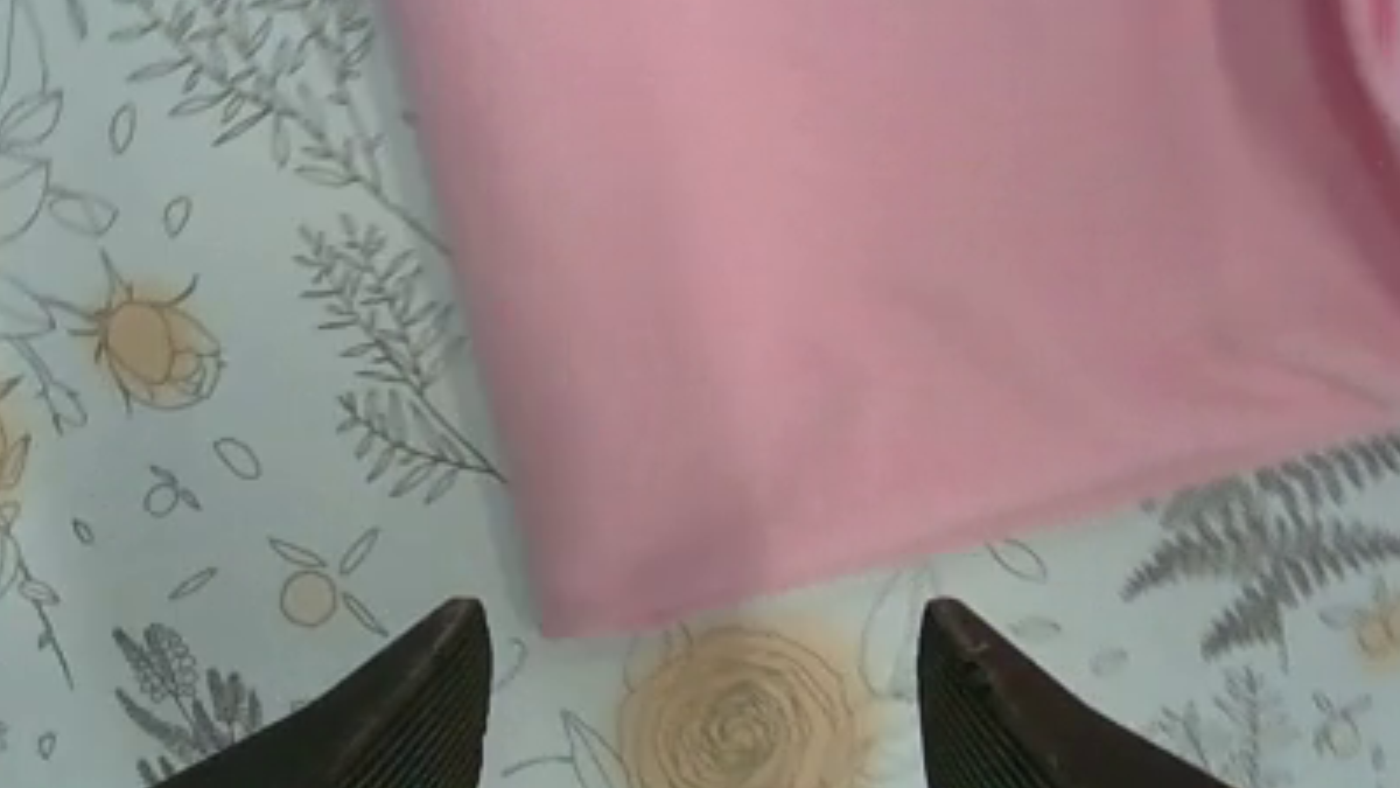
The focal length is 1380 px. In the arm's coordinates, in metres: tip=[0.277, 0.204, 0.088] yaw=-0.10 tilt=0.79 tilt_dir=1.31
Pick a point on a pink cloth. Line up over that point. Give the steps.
Pink cloth: pixel (1027, 64)
Going straight down, the gripper lands at: (629, 530)
Gap right in the picture ≈ 0.068 m
Gap up in the picture ≈ 0.077 m
Picture right, in the arm's axes = (cos(yaw), sin(yaw)) = (cos(-0.10), sin(-0.10)) = (0.995, -0.100)
Picture up, in the arm's axes = (-sin(yaw), cos(yaw)) = (0.100, 0.995)
Move = gap right × picture right + gap up × picture up = 0.068 × (0.995, -0.100) + 0.077 × (0.100, 0.995) = (0.075, 0.070) m
Goal = tip + move = (0.277, 0.204) + (0.075, 0.070) = (0.352, 0.274) m
Distance to move = √(0.075² + 0.070²) = 0.103 m
Already lined up (within 0.02 m)? 0.103 ≥ 0.02, so no
